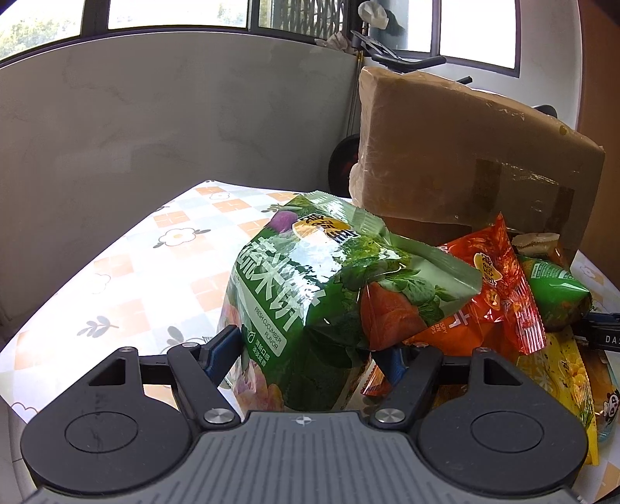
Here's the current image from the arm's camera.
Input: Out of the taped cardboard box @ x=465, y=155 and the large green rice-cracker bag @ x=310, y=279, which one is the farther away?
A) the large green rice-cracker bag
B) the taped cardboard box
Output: B
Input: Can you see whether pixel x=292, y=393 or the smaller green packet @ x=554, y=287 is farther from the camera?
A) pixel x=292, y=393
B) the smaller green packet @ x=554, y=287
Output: B
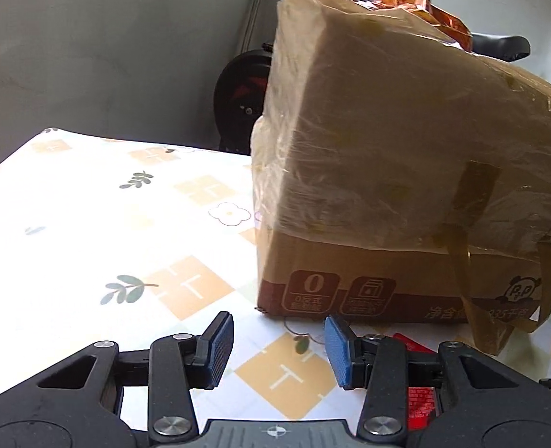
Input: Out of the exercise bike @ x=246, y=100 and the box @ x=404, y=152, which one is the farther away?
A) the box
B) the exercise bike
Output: B
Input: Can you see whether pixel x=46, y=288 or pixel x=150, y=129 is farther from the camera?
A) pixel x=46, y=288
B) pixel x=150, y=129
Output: B
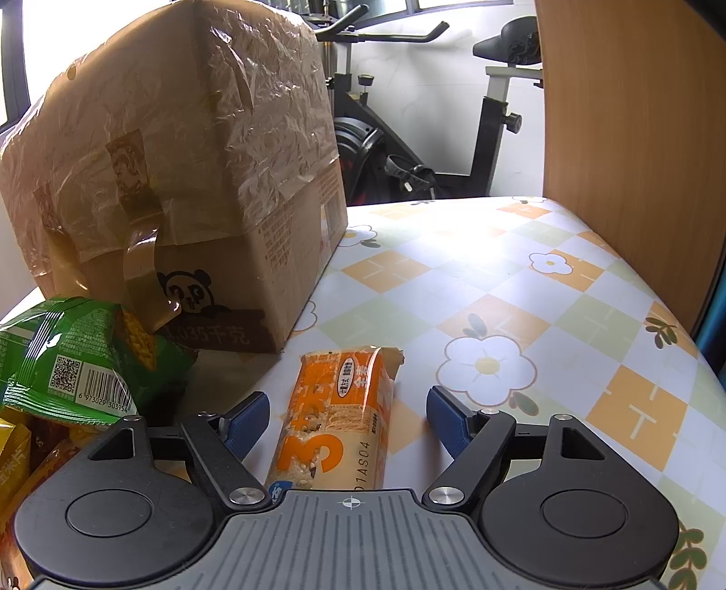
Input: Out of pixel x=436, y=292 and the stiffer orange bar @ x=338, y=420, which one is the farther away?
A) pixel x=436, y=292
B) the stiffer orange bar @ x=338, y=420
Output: A
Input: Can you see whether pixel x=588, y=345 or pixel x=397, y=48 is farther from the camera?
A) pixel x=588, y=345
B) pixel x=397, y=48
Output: B
